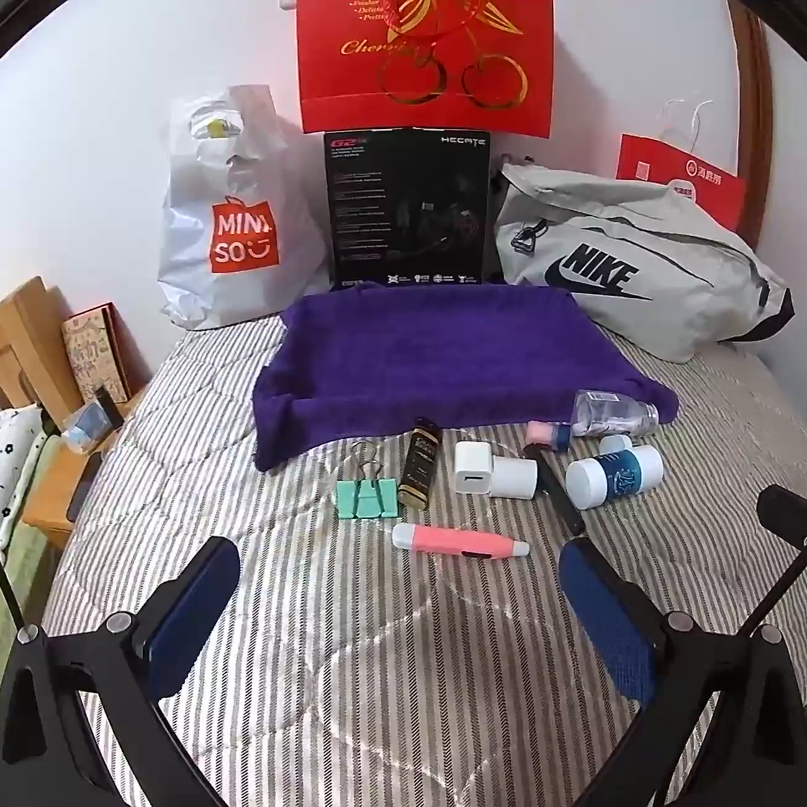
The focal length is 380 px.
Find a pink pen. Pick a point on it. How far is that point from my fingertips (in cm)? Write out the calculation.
Where the fingertips would meet: at (399, 530), depth ≈ 13.1 cm
Pink pen: at (407, 536), depth ≈ 23.6 cm
Ahead = object depth − fingertip depth = 23.6 − 13.1 = 10.5 cm
Right of the fingertips ≈ 0.5 cm
Down from the fingertips ≈ 3.2 cm
Distance = √(ahead² + right² + down²) = √(10.5² + 0.5² + 3.2²) = 11.0 cm
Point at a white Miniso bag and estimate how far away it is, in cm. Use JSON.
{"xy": [242, 250], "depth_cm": 37.8}
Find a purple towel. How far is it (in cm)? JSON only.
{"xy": [366, 360], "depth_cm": 38.3}
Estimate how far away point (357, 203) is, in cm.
42.3
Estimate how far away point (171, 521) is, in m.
0.258
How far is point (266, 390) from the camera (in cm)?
29.4
